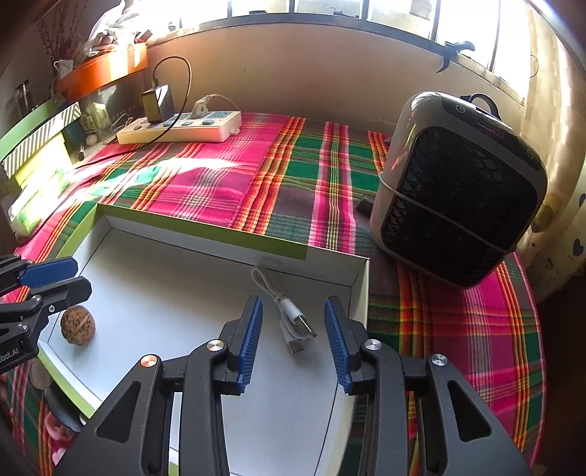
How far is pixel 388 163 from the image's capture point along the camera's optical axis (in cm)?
13.8

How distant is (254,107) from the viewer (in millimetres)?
426

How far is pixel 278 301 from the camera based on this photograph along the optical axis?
140 millimetres

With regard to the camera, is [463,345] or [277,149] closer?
[463,345]

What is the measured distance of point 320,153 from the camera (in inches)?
11.09

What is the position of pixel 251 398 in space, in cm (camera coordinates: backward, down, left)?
(-10.7, 8.8, 2.3)

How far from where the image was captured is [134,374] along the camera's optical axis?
55 millimetres

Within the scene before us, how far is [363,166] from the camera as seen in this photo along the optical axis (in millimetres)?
269

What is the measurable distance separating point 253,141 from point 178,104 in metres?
0.340

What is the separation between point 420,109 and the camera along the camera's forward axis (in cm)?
9.7

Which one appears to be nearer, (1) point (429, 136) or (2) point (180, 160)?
(1) point (429, 136)

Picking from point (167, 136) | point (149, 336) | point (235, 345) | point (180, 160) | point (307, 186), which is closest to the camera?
point (235, 345)

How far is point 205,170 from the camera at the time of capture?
0.238 meters

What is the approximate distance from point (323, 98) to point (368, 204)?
31.2 centimetres

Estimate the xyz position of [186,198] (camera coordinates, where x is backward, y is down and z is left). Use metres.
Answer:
(-0.211, -0.049, 0.108)

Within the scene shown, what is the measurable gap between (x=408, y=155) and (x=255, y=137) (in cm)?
25.3

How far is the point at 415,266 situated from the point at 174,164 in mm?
291

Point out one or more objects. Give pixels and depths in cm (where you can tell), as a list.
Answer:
- shallow box [361,289]: 12.5 cm
- heater [457,204]: 10.9 cm
- usb cable [293,318]
